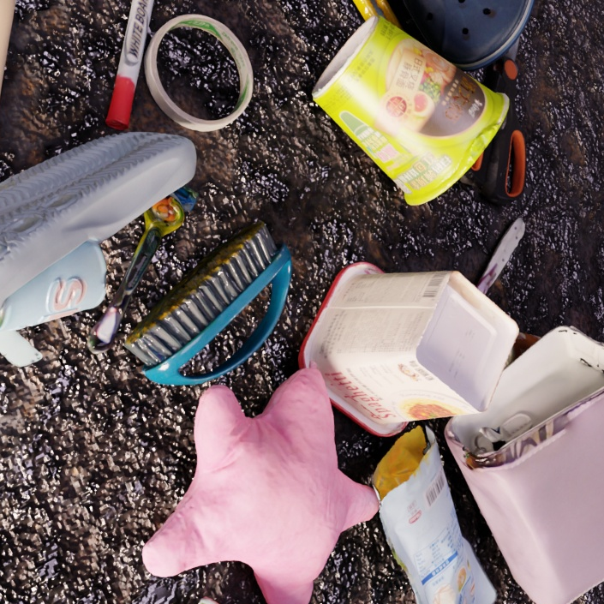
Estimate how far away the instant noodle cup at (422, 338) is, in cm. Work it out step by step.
Opposite edges: (300, 348), (512, 348)
True span across the line of sight ≈ 15.9 cm
Apparent span = 512 - 300 = 212 px
Focal length ≈ 790 px
Depth = focal length * true span / apparent span = 790 * 15.9 / 212 = 59.2 cm
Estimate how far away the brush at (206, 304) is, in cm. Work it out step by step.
Opposite edges: (149, 379), (288, 249)
True span across the line of sight ≈ 13.5 cm
Apparent span = sqrt((288 - 149)^2 + (379 - 249)^2) = 190 px
Depth = focal length * true span / apparent span = 790 * 13.5 / 190 = 56.1 cm
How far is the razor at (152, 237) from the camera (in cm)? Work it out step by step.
Opposite edges: (186, 185), (88, 347)
True span across the line of sight ≈ 13.2 cm
Apparent span = sqrt((186 - 88)^2 + (347 - 185)^2) = 189 px
Depth = focal length * true span / apparent span = 790 * 13.2 / 189 = 55.2 cm
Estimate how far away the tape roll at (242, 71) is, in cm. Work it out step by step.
Opposite edges: (199, 14), (199, 132)
True span across the line of sight ≈ 8.8 cm
Apparent span = 132 - 14 = 118 px
Depth = focal length * true span / apparent span = 790 * 8.8 / 118 = 58.9 cm
